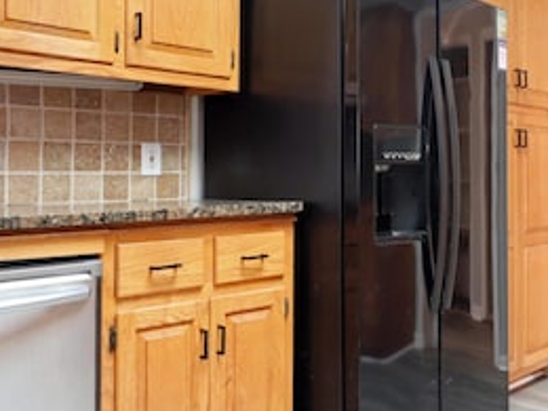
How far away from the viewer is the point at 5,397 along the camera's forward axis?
1653 mm

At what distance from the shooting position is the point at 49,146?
2.32 meters

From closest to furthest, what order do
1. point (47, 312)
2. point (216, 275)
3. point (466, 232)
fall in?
point (47, 312), point (216, 275), point (466, 232)

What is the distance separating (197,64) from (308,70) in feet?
1.29

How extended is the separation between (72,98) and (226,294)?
0.87 m

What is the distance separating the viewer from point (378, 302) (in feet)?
7.10

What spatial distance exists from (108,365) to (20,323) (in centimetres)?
27

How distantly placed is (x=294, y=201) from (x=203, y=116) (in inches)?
24.1

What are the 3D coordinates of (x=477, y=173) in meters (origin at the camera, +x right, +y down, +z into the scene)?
(0.78, -0.12, 2.48)

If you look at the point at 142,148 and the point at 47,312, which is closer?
the point at 47,312

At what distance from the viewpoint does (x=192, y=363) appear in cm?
200

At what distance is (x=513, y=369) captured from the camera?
3.17 meters

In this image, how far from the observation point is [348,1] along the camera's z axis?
6.92 ft

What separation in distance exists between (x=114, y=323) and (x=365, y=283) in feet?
2.47

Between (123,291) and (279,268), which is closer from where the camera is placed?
(123,291)

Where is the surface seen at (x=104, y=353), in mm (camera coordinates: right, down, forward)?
(-422, 377, 1829)

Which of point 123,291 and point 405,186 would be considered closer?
point 123,291

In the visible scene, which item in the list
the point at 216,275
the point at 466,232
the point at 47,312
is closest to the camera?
the point at 47,312

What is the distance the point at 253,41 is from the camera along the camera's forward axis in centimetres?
246

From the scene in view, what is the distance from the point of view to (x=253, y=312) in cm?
213

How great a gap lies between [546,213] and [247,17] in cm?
192

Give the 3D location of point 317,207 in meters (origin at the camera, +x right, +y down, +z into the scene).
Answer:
(0.15, 0.01, 2.24)

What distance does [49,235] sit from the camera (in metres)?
1.72
